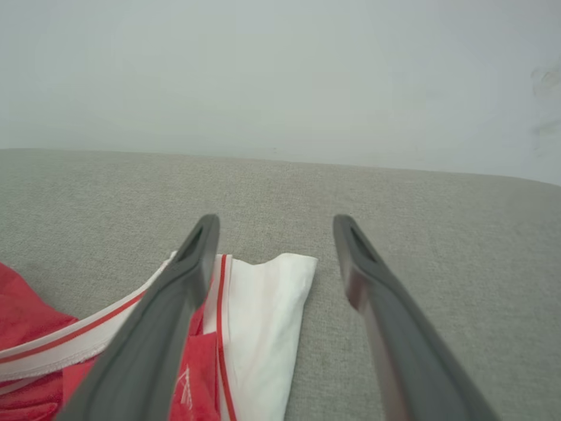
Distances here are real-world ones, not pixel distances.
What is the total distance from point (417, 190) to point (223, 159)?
10.94 inches

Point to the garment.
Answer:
(262, 328)

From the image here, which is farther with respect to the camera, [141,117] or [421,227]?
[141,117]

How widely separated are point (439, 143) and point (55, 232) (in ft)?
1.961

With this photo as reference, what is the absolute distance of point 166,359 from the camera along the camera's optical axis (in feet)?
0.206

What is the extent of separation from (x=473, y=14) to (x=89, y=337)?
59.7cm

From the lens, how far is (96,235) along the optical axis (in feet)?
0.933

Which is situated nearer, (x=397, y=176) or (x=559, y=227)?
(x=559, y=227)

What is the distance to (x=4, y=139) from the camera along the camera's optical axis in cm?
69.7

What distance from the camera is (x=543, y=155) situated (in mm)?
512

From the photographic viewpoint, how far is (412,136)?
1.748 ft

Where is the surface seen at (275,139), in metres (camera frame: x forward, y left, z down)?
(0.579, 0.011, -0.144)

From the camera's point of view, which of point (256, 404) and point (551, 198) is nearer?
point (256, 404)

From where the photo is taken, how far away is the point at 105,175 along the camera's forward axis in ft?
1.285

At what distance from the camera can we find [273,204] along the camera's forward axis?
32.6cm

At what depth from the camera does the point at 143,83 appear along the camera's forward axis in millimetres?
554

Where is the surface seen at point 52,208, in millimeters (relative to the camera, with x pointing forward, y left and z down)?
(324, 266, -2)

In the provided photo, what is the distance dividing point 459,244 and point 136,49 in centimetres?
60.1
